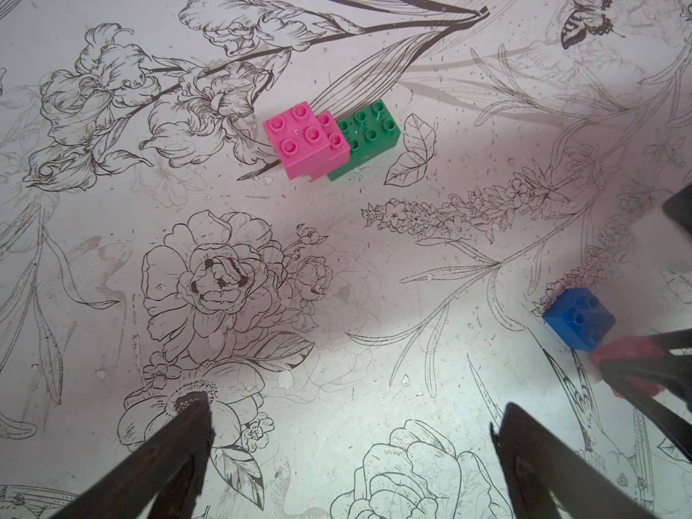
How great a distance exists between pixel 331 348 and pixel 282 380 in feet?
0.13

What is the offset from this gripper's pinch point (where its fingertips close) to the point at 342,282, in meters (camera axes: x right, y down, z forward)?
(-0.006, -0.032, 0.129)

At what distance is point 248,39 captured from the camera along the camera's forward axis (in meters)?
0.25

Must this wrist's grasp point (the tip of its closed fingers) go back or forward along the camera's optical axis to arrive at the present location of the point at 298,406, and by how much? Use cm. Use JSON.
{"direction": "forward", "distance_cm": 11.5}

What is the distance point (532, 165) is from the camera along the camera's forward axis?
245 mm

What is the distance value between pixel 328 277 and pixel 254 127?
0.13m

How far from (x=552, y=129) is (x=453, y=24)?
0.13m

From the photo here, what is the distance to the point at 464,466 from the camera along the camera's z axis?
0.683 ft

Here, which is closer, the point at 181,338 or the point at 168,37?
the point at 181,338

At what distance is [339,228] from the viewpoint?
9.09 inches

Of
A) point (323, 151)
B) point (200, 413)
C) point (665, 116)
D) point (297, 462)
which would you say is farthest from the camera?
point (665, 116)

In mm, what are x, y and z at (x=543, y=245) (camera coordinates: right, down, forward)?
(164, -11, 235)

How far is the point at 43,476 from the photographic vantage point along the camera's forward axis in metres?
0.20

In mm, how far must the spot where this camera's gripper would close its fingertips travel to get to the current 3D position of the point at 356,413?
128

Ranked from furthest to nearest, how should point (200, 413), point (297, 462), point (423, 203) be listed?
point (423, 203) > point (297, 462) > point (200, 413)

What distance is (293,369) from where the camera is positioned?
0.703 feet

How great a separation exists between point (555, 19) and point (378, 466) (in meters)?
0.40

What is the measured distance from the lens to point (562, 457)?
2.72 inches

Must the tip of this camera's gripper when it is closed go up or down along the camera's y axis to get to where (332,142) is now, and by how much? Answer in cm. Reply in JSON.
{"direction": "up", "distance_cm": 12.2}

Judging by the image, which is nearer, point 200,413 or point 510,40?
point 200,413

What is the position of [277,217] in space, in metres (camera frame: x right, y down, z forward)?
(-0.053, -0.031, 0.230)

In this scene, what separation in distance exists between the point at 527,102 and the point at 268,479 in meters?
0.35

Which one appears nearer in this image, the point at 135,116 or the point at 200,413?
the point at 200,413

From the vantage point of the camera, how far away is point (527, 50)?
0.857 ft

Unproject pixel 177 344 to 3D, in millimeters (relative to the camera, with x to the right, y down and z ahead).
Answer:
(-121, 57, 215)

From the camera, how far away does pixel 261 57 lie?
25.0 cm

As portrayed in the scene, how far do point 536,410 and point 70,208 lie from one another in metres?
0.38
